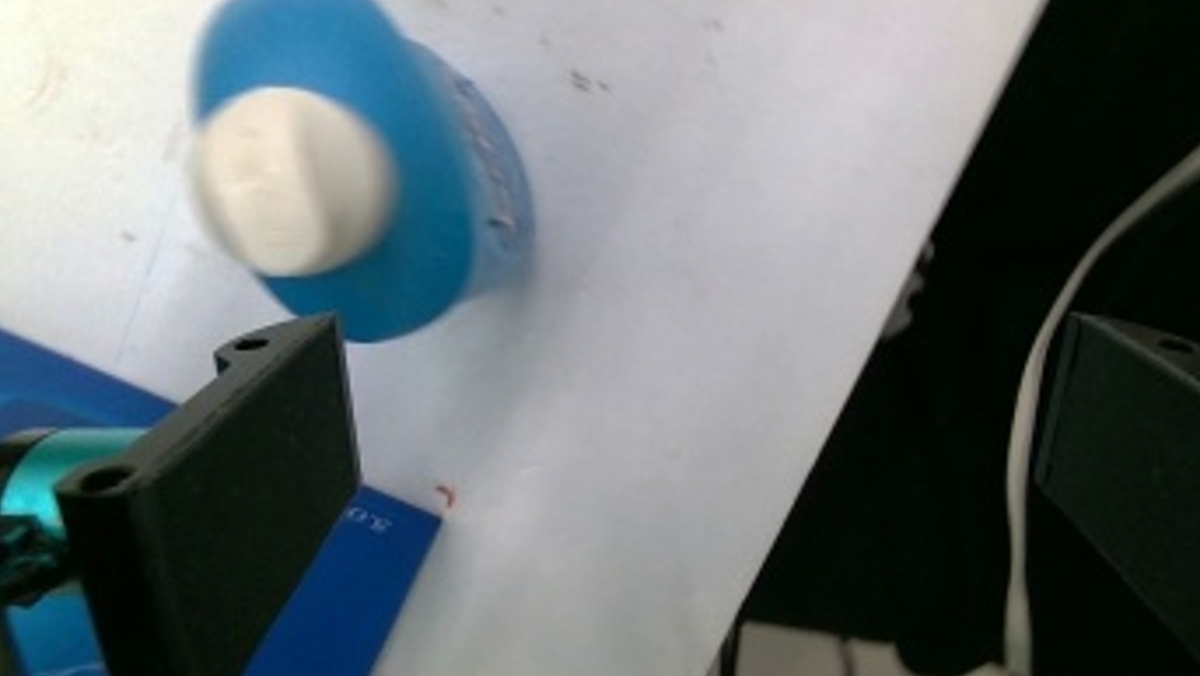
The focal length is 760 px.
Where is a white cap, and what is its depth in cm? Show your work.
Location: (292, 180)
Edges: (292, 89), (292, 274)
Size in the image = 274 − 89 = 185 px
Real size ≈ 3.3 cm
Distance from the camera = focal length × real size / size in the image = 760 × 3.3 / 185 = 13.6 cm
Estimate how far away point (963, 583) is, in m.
0.462
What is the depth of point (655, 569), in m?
0.349
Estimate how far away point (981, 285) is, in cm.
46.1
